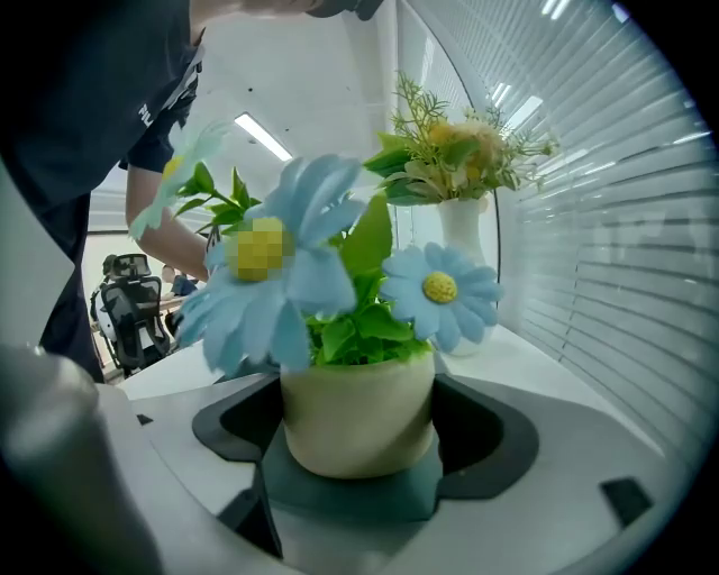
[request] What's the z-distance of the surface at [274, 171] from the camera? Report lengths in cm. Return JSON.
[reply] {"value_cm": 246.9}
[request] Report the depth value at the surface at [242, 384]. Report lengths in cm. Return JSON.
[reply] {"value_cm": 6.4}
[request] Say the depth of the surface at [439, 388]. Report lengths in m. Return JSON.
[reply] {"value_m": 0.072}
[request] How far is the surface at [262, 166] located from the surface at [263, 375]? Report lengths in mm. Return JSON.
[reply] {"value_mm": 3483}
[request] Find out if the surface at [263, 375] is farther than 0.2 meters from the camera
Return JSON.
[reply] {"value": false}
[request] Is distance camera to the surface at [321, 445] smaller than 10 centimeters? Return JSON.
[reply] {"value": true}
